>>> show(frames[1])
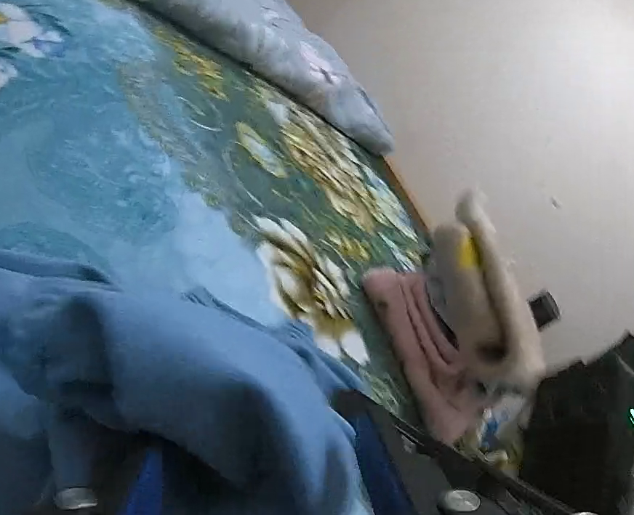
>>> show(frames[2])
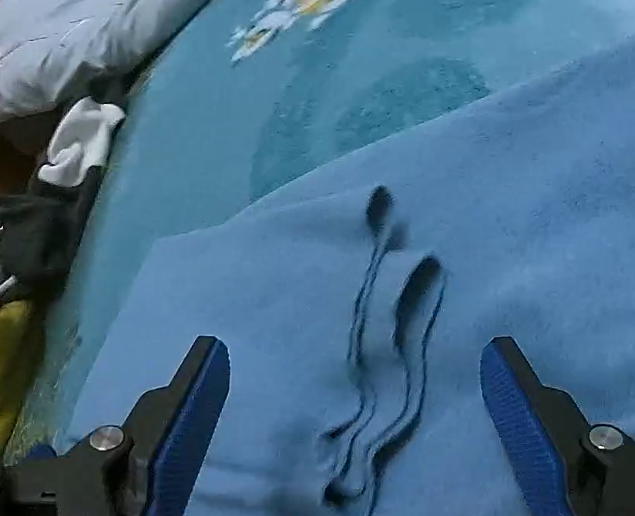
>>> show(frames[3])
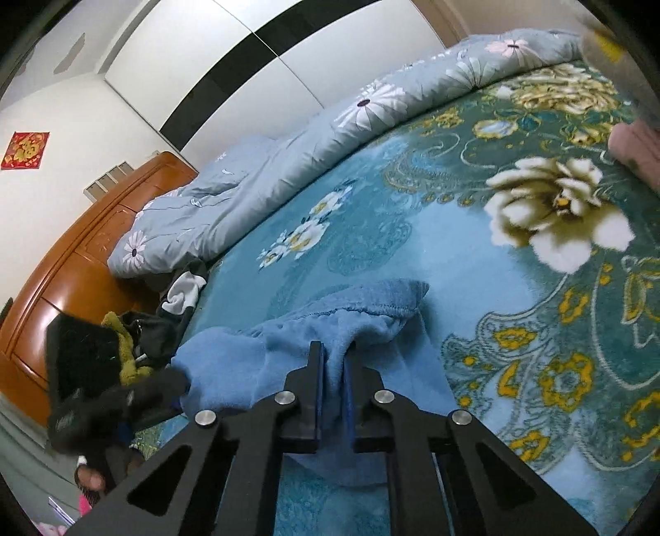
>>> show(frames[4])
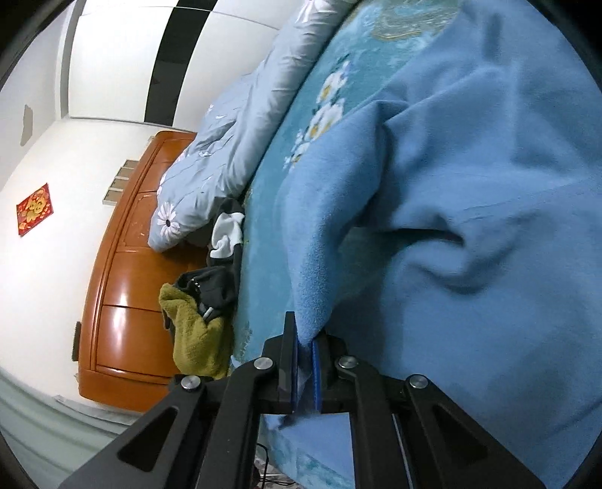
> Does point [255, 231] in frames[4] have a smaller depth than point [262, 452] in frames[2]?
No.
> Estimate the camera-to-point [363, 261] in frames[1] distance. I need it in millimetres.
590
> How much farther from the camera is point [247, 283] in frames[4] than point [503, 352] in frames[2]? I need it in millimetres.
403
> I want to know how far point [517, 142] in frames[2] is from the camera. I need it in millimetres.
135
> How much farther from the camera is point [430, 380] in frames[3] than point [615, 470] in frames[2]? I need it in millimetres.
74
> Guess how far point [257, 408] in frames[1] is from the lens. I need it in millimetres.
106
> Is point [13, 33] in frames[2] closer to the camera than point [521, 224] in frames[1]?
Yes.
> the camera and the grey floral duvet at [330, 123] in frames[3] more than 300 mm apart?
Yes.
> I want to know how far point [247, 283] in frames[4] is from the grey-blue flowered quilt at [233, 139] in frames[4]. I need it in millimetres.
463
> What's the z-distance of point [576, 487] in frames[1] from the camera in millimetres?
161
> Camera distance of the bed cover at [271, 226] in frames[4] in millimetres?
422
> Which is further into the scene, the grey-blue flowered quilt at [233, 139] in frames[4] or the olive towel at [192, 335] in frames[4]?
grey-blue flowered quilt
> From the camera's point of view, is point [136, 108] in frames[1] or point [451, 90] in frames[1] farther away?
point [451, 90] in frames[1]
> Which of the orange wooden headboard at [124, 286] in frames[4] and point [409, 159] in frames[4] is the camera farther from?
orange wooden headboard at [124, 286] in frames[4]
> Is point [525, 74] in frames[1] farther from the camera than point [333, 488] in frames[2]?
Yes.
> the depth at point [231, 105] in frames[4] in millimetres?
877
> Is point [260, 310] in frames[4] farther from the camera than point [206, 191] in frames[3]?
No.
